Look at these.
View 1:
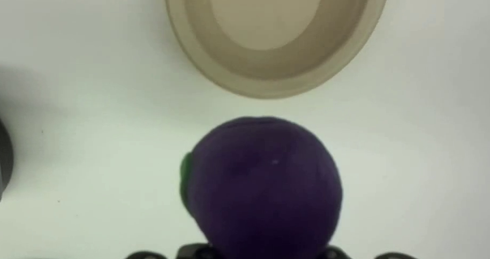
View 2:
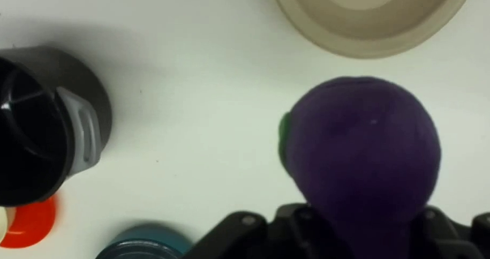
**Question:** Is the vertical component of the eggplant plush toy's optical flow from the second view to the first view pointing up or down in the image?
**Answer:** Down

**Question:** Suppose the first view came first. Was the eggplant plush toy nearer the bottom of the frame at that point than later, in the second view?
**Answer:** Yes

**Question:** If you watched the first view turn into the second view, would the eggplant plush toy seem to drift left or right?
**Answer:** Right

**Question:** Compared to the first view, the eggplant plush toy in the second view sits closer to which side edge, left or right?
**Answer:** Right

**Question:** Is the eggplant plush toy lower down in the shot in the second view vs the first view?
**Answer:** No

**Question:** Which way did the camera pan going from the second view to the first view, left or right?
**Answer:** Right

